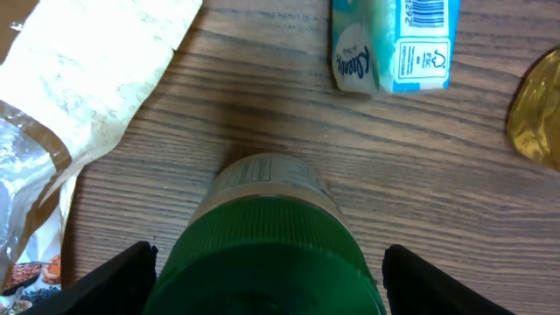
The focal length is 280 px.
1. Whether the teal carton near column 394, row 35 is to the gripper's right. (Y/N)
Y
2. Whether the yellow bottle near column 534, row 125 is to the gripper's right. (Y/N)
Y
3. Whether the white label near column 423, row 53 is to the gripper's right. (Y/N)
Y
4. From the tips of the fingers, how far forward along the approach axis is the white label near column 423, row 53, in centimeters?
1.9 cm
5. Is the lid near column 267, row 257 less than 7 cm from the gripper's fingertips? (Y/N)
Y
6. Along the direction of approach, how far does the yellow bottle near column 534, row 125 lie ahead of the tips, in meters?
0.054 m
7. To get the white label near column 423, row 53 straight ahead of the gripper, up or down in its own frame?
up
